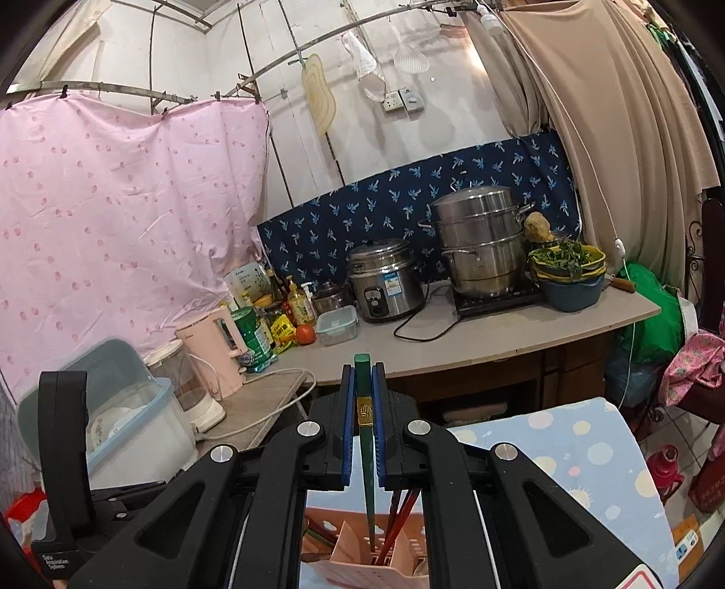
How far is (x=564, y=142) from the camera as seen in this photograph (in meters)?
0.735

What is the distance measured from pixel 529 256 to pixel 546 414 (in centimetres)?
49.3

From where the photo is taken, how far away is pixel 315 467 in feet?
0.215

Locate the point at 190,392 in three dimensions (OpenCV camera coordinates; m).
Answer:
(-0.472, 0.238, 0.627)

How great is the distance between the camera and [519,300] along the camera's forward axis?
759 mm

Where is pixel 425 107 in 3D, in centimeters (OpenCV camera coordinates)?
(27.2, -88.3, 101.0)

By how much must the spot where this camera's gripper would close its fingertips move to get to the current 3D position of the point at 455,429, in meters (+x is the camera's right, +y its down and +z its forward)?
(0.172, 0.200, 0.347)

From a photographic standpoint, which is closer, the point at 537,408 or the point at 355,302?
the point at 537,408

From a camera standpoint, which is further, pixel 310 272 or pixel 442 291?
pixel 310 272

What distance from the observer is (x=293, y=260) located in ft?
4.336

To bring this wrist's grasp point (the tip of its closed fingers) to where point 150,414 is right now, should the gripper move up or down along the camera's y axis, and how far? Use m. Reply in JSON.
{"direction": "down", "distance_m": 0.167}

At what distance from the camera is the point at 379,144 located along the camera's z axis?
3.673 feet

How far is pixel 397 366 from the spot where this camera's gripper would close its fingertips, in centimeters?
59.1

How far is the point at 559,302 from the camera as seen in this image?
2.143ft

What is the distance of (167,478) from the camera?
0.378 metres

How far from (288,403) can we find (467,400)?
0.784 meters

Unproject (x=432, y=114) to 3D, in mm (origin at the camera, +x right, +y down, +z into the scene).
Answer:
(303, -848, 1018)

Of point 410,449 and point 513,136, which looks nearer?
point 410,449

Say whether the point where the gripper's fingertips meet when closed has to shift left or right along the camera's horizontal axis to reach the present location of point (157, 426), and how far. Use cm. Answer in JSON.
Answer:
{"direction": "left", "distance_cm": 39.4}

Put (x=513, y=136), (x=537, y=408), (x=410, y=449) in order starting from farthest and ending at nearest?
1. (x=513, y=136)
2. (x=537, y=408)
3. (x=410, y=449)

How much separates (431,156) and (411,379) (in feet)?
3.069

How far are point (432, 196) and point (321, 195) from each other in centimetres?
47.6

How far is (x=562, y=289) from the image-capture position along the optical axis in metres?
0.618

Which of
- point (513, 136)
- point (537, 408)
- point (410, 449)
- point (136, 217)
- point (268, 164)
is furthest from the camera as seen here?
point (268, 164)

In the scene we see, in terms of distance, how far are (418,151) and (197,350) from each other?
1151 mm

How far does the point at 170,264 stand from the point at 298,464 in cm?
96.6

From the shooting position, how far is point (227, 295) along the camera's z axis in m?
1.101
